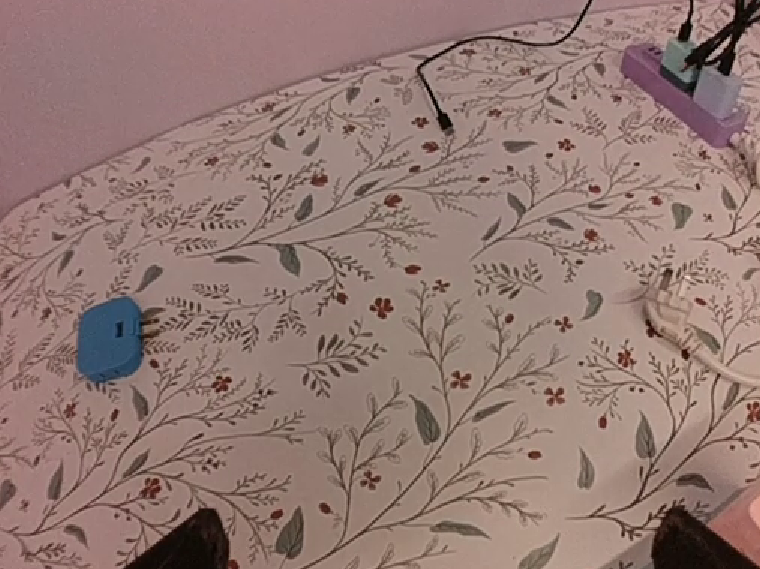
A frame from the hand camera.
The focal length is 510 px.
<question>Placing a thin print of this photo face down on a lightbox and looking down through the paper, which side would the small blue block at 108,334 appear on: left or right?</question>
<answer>right</answer>
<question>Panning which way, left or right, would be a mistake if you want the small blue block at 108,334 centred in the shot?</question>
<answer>right</answer>
